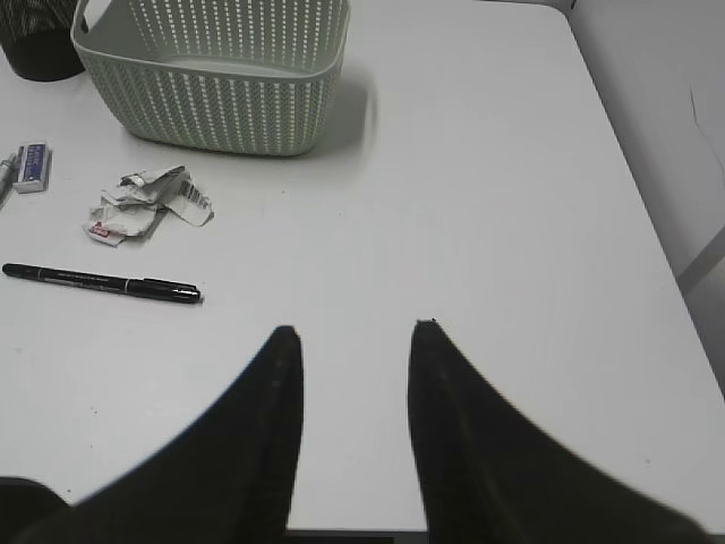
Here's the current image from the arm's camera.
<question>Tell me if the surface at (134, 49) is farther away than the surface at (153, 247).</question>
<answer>Yep</answer>
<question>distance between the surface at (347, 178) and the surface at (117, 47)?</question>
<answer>About 0.223 m</answer>
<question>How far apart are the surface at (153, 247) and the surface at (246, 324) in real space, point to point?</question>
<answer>About 0.097 m</answer>
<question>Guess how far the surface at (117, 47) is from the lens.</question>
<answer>About 0.471 m</answer>
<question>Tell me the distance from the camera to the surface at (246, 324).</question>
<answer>About 0.371 m</answer>
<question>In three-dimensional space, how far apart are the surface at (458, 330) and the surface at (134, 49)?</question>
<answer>About 0.374 m</answer>
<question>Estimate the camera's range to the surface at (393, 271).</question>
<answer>About 0.405 m</answer>
